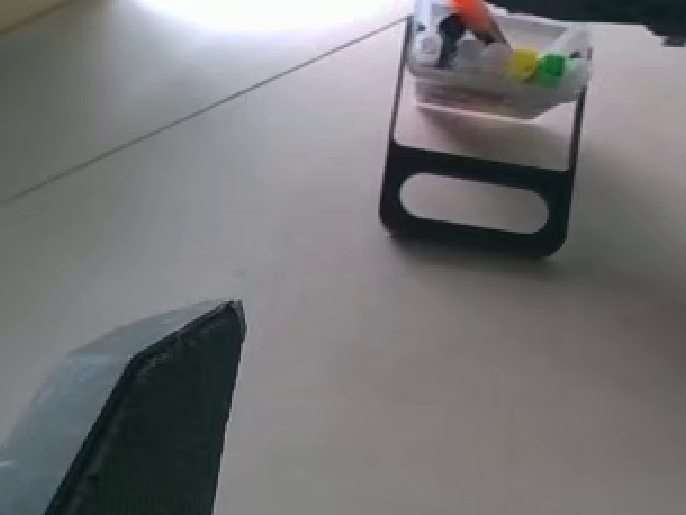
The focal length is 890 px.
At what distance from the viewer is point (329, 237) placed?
35.7 cm

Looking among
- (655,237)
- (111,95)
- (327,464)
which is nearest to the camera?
(327,464)

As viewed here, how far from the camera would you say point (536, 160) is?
369mm

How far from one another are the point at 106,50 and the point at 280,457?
295 mm

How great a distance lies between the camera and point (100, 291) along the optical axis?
0.315 m

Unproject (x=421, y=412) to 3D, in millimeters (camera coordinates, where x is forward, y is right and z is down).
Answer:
(277, 25, 49)

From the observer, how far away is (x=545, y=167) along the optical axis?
364 mm

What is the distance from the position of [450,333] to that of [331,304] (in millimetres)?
44

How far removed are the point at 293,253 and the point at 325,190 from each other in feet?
0.164

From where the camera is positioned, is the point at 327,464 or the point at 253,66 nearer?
the point at 327,464

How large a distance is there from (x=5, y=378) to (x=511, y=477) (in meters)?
0.153

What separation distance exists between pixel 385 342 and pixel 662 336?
0.345 feet

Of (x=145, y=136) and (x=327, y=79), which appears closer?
(x=145, y=136)

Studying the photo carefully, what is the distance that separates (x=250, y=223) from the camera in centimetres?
35.9

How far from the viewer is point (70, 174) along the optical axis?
1.237 ft

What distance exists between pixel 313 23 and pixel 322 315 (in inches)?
10.90

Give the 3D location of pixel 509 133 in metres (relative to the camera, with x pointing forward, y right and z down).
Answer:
(0.396, 0.075, -0.056)

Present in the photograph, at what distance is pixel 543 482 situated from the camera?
0.256 meters

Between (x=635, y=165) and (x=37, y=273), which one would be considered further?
(x=635, y=165)

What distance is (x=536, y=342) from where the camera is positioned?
31.1 centimetres

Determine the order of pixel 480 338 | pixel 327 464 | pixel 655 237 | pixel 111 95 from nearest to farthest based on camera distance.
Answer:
pixel 327 464 → pixel 480 338 → pixel 655 237 → pixel 111 95

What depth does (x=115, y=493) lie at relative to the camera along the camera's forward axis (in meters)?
0.070

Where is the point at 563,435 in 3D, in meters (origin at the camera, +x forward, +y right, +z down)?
(0.273, 0.070, 0.056)
